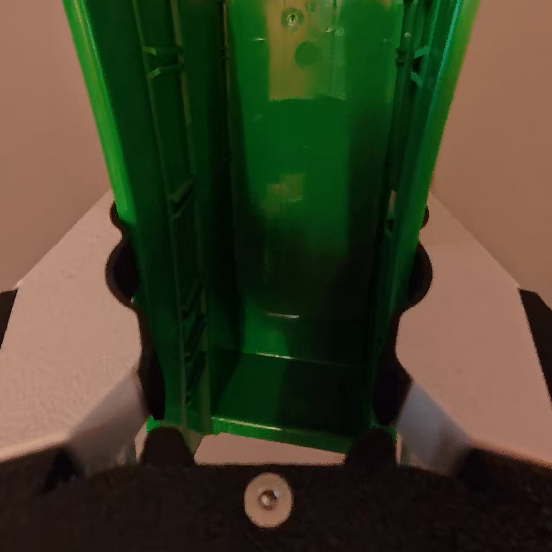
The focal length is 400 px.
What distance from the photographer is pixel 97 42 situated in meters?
0.089

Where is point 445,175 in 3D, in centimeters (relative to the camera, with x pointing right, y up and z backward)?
(13.1, 8.0, -30.3)

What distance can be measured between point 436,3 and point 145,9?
0.080 metres

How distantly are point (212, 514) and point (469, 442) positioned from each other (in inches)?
1.53

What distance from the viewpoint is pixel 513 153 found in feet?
0.963

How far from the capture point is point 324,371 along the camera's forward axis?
233 mm

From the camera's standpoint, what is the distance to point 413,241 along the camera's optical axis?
3.98 inches

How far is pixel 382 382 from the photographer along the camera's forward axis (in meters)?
0.081

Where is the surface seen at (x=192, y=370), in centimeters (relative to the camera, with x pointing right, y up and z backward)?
(-3.7, -3.9, -18.0)

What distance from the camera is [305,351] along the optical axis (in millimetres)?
235

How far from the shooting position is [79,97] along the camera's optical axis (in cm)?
28.5

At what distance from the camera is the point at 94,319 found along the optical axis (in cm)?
8.1

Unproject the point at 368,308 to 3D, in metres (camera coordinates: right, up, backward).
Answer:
(0.047, -0.015, -0.211)

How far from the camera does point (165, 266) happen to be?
13.8cm
